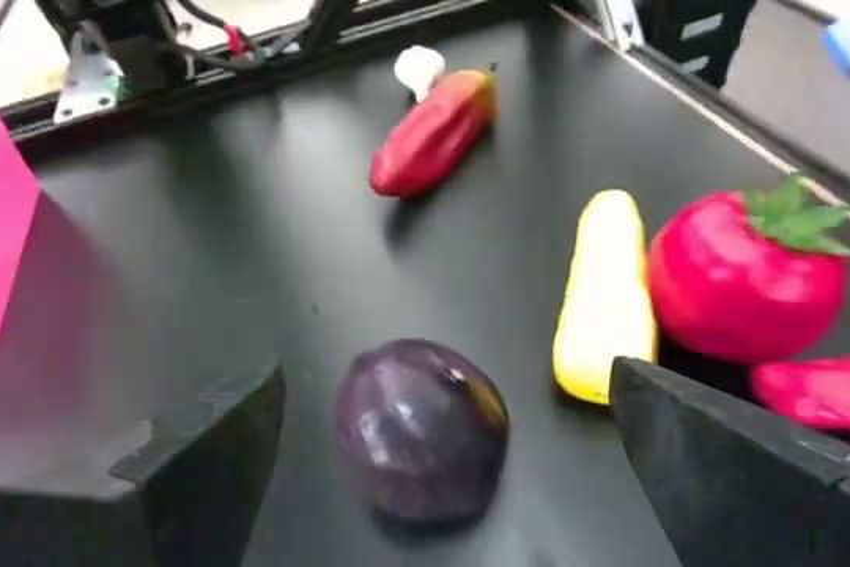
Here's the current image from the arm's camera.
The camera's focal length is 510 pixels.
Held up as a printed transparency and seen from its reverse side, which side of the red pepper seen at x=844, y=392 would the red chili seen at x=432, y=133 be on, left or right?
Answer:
right
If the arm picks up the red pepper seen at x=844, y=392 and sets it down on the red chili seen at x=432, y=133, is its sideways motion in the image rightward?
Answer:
no
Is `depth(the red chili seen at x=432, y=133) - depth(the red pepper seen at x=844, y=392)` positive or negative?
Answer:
positive
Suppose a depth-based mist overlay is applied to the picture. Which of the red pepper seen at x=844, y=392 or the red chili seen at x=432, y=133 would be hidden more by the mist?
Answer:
the red chili
